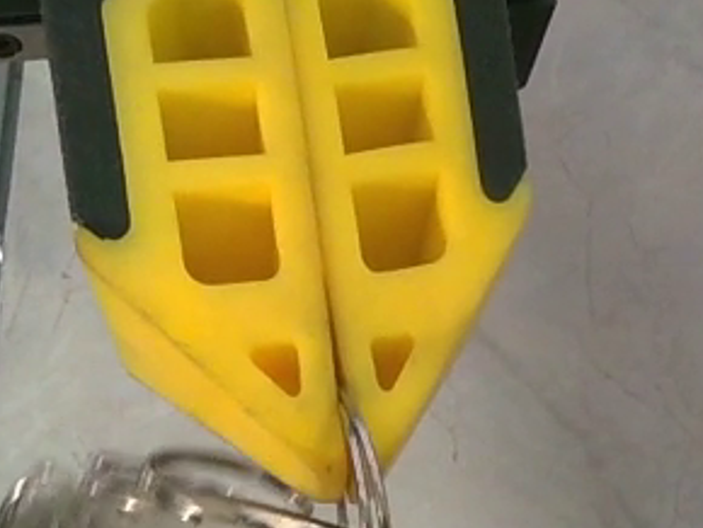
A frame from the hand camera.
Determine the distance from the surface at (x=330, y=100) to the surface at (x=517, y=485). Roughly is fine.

23cm

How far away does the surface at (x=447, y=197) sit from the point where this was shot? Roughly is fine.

11cm

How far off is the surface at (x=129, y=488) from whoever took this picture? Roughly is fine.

31cm

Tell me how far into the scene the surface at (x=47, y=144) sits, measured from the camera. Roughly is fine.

40cm

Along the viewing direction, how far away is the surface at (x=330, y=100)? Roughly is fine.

11cm

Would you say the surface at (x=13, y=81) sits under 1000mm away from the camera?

Yes

